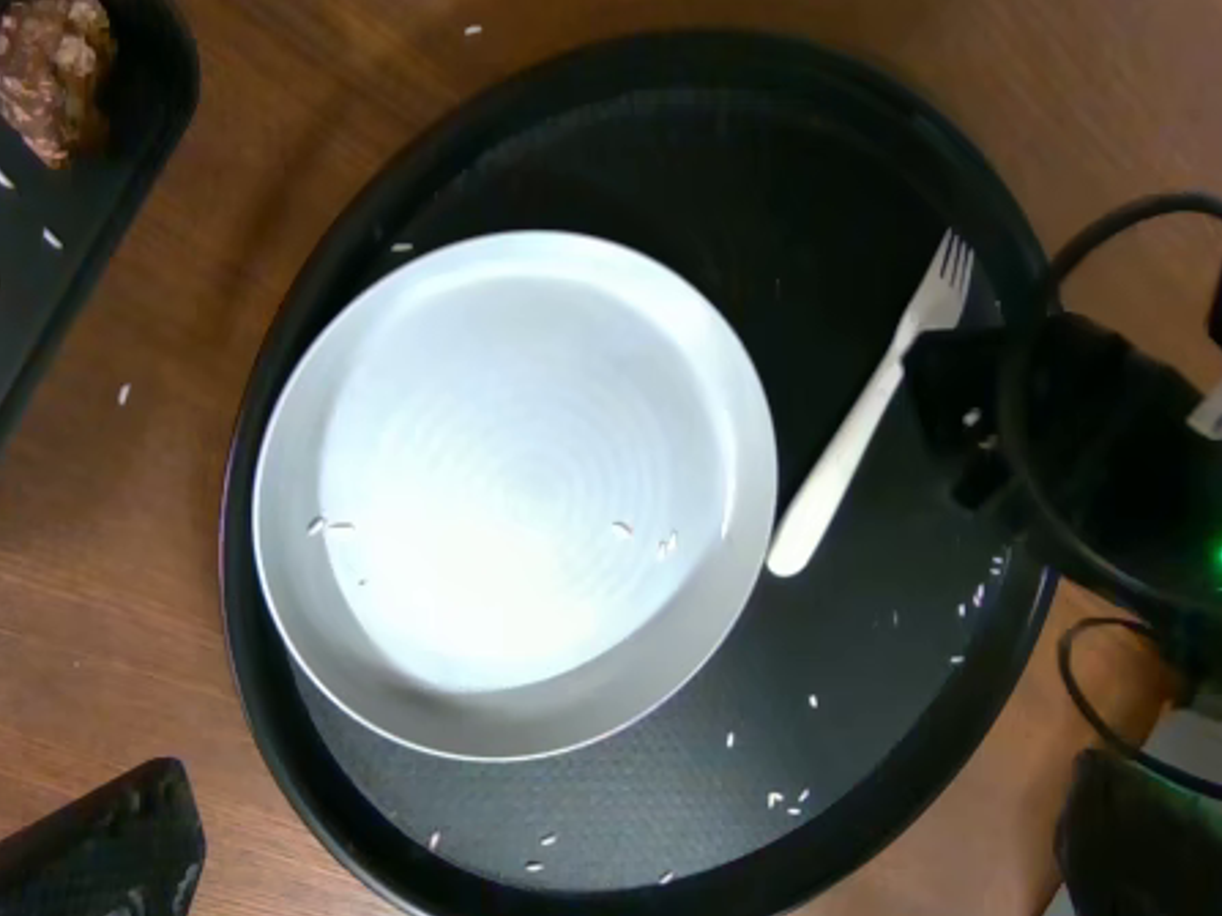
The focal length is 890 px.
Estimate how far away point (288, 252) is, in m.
0.28
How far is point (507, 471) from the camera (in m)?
0.32
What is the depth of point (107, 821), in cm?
7.9
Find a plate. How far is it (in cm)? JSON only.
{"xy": [515, 485], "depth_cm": 32.1}
